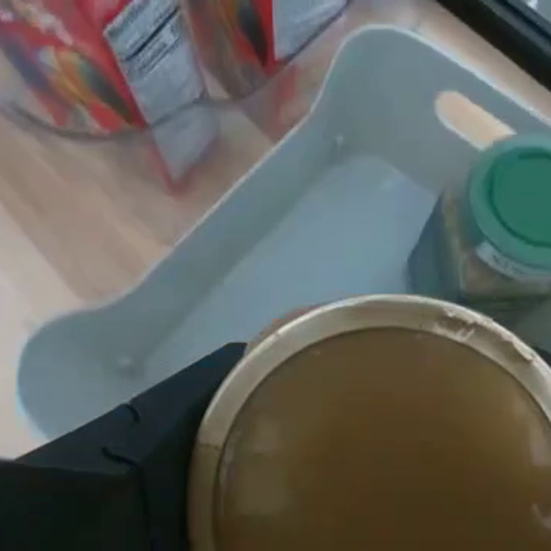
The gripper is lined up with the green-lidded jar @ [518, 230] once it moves 0.041 meters to the right and 0.017 meters up.
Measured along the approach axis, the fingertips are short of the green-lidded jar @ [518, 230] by 0.047 meters.
